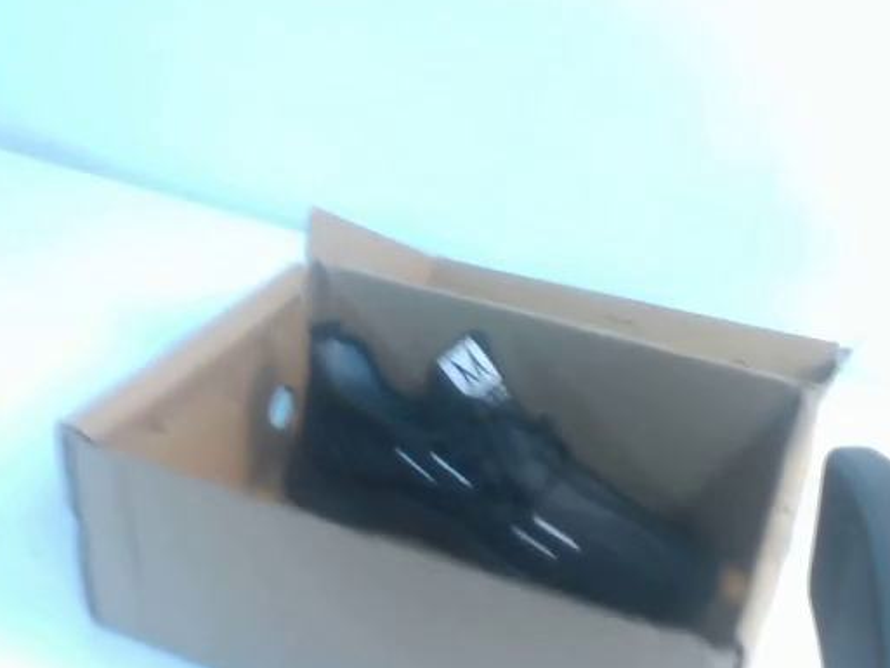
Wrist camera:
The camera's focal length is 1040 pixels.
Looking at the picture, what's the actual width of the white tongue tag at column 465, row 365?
2.5 centimetres

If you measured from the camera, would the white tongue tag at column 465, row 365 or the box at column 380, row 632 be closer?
The box

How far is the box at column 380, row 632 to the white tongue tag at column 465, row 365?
16.9 centimetres

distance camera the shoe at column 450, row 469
56.7 centimetres

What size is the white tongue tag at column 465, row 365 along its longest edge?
3.9 centimetres

